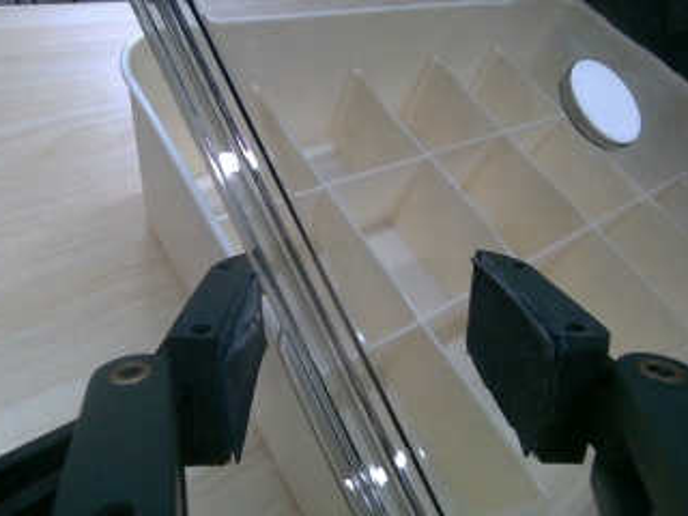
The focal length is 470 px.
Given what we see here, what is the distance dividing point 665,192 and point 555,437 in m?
0.248

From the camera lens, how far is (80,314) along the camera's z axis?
0.175 meters

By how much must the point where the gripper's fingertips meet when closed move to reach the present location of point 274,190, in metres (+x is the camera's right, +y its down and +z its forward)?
(-0.018, -0.021, -0.024)

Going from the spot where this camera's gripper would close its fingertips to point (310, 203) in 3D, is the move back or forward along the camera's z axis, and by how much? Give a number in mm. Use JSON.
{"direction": "forward", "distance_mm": 69}

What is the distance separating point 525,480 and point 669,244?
6.95 inches

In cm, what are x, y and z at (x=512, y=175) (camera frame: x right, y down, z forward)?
(8.7, -4.3, 24.7)

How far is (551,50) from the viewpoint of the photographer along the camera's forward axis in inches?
12.01

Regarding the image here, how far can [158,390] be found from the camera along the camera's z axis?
0.062 meters

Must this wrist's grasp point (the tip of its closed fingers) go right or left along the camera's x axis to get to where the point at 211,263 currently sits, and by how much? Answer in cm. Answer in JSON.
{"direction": "left", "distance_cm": 4.3}

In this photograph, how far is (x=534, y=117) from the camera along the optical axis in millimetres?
286

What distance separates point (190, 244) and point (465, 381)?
0.342 ft

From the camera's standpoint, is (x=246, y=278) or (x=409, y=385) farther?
(x=409, y=385)

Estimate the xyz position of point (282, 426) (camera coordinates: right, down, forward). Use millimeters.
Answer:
(-19, 51, 139)

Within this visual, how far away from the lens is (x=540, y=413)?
0.250ft

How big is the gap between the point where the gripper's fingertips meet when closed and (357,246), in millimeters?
66

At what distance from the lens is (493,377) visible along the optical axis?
9.4 centimetres

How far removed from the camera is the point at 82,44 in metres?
0.253

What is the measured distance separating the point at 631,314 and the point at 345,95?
0.176 metres

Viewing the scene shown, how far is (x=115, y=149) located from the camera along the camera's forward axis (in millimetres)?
221

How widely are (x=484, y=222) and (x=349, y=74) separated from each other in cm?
10.1

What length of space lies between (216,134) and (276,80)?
133 mm

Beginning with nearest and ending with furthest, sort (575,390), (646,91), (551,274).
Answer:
(575,390)
(551,274)
(646,91)

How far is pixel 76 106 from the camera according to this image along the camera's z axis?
0.228 m

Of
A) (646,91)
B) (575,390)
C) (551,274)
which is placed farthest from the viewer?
(646,91)

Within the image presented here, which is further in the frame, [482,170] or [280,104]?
[482,170]

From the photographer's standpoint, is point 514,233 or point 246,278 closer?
point 246,278

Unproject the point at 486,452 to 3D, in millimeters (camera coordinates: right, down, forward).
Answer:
(47, 65, 156)
